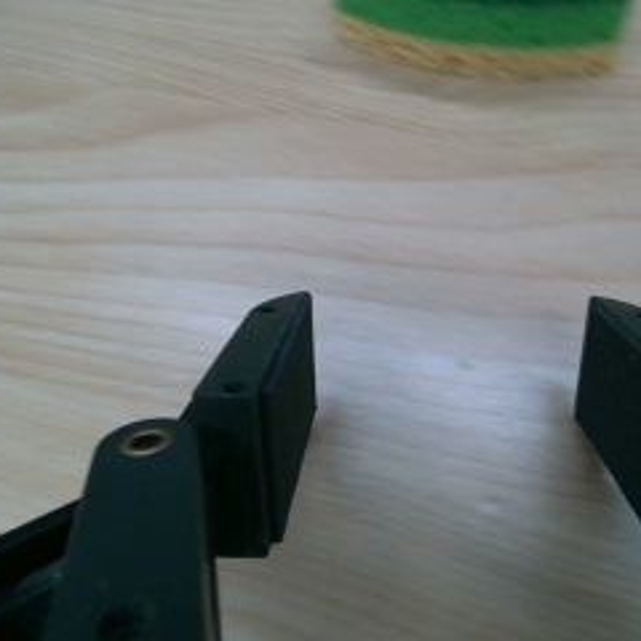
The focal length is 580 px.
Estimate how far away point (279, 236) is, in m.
0.134
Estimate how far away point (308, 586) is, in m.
0.098
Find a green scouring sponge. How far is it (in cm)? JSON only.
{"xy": [498, 38], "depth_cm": 14.8}
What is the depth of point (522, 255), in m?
0.129
